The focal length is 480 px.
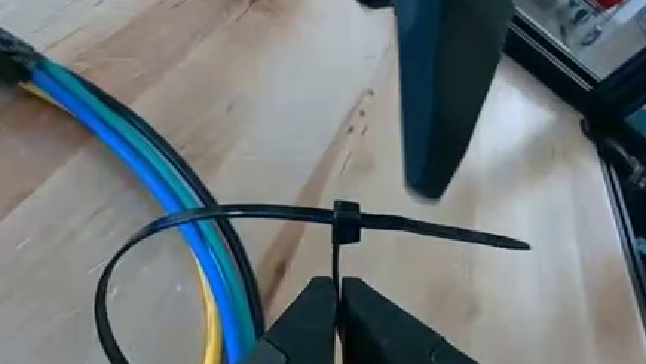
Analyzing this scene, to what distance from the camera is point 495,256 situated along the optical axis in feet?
0.881

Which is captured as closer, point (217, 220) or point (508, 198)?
point (217, 220)

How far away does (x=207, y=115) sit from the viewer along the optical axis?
21.1cm

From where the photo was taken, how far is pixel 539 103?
46.5cm

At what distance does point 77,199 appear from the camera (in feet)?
0.501

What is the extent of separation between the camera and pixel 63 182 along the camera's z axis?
0.154 metres

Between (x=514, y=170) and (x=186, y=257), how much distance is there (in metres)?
0.263

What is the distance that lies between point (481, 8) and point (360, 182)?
0.121 metres

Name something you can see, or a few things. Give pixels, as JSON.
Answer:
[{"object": "ziptie", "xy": [253, 213]}, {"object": "cables", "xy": [158, 168]}]

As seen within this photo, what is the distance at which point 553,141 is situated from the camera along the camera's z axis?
1.389 ft

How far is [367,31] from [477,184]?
0.134 metres

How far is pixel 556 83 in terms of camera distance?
0.504m

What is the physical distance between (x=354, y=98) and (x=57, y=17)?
159mm

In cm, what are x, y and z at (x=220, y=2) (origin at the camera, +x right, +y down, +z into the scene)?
(-5.8, -10.0, 27.2)

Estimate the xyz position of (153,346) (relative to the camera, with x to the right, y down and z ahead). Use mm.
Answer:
(-51, 49, 137)

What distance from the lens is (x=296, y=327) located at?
76 millimetres

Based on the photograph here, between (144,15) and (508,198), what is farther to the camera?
(508,198)

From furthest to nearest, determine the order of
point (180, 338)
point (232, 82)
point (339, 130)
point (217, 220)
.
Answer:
point (339, 130), point (232, 82), point (217, 220), point (180, 338)
